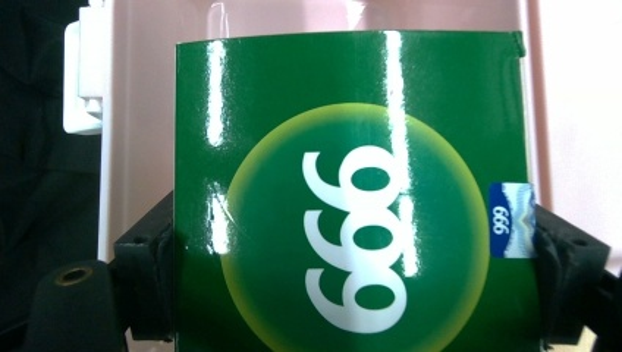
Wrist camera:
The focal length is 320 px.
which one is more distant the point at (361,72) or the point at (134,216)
point at (134,216)
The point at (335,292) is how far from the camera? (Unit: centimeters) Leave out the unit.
6.7
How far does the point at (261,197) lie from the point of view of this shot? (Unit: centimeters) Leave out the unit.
6.7
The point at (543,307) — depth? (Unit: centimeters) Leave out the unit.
6.7
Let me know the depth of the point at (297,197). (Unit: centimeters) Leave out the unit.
6.7
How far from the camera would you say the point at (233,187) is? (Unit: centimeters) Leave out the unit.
6.8
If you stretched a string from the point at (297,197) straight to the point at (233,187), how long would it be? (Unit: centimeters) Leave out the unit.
1.4
